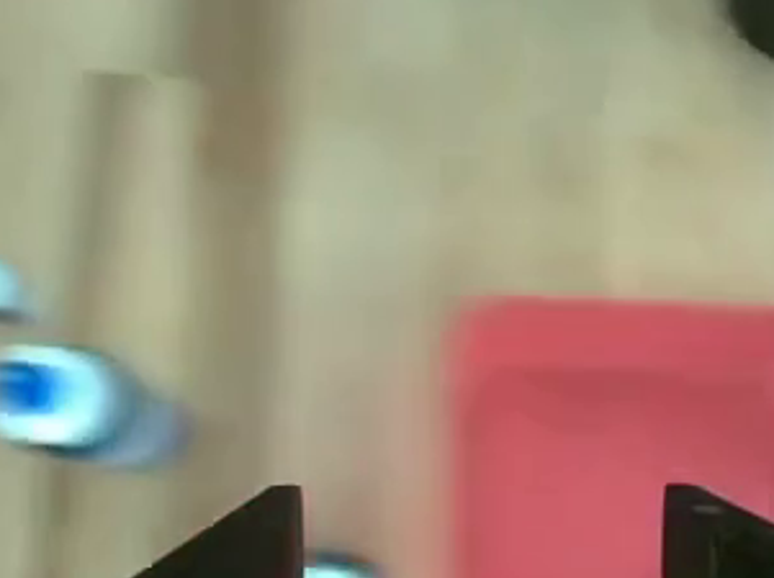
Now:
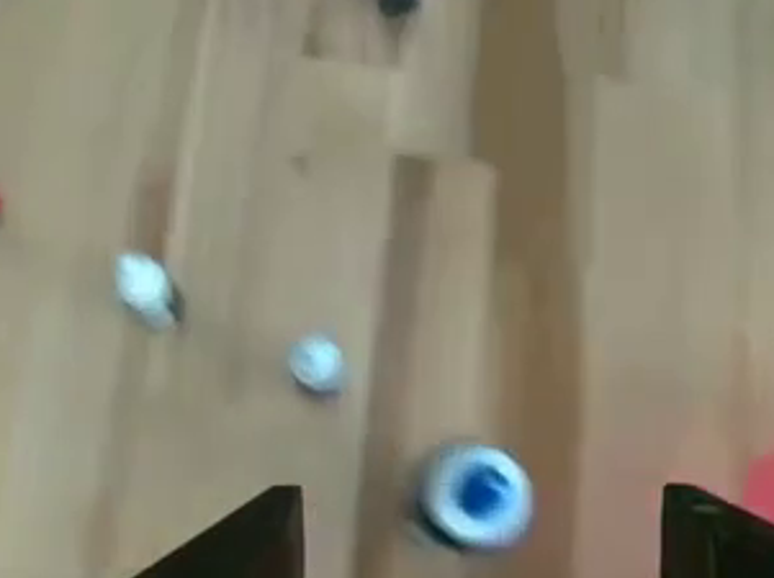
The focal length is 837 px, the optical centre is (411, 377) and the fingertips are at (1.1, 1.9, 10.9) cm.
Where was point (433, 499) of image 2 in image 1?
[127, 419]
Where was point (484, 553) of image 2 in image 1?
[180, 468]
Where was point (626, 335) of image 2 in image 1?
[333, 240]
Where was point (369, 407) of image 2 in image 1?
[58, 330]
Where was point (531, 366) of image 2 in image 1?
[229, 278]
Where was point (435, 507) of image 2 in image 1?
[130, 426]
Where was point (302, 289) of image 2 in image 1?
out of view
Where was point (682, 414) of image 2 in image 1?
[390, 320]
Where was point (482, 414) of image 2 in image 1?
[176, 331]
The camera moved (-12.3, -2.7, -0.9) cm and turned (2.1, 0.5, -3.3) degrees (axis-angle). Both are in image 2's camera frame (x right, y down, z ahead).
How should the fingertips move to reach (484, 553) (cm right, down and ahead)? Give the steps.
In image 1: (180, 468)
Lens distortion: small
With the camera's turn undone = (180, 468) rotated by (-2.1, -0.5, 3.3) degrees = (165, 486)
Shift in x = 165 - 484 = -319 px
Pixels from centre = 165 - 411 = -246 px
Depth = (focal length * move right - pixels from centre * move ahead) / shift = (837 * (-12.3) - (-246) * (-0.9)) / (-319) = (-10295.1 - 221.4) / (-319) = -10516.5 / (-319) = 33.0 cm
Right of the camera = (x - centre x) * depth / focal length = (484 - 411) * 33.0 / 837 = 2.9 cm
Down from the camera = (y - centre y) * depth / focal length = (553 - 377) * 33.0 / 837 = 6.9 cm
From the fingertips = (right, down, depth) - fingertips = (2.9, 6.9, 33.0) - (1.1, 1.9, 10.9) = (1.8, 5.0, 22.1) cm
Between the fingers? no
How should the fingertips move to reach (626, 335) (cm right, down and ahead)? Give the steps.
In image 1: (333, 240)
Lens distortion: small
With the camera's turn undone = (333, 240) rotated by (-2.1, -0.5, 3.3) degrees = (333, 267)
Shift in x = 333 - 626 = -293 px
Pixels from centre = 333 - 411 = -78 px
Depth = (focal length * move right - pixels from centre * move ahead) / shift = (837 * (-12.3) - (-78) * (-0.9)) / (-293) = (-10295.1 - 70.2) / (-293) = -10365.3 / (-293) = 35.4 cm
Right of the camera = (x - centre x) * depth / focal length = (626 - 411) * 35.4 / 837 = 9.1 cm
Down from the camera = (y - centre y) * depth / focal length = (335 - 377) * 35.4 / 837 = -1.8 cm
From the fingertips = (right, down, depth) - fingertips = (9.1, -1.8, 35.4) - (1.1, 1.9, 10.9) = (8.0, -3.7, 24.5) cm
Between the fingers? no
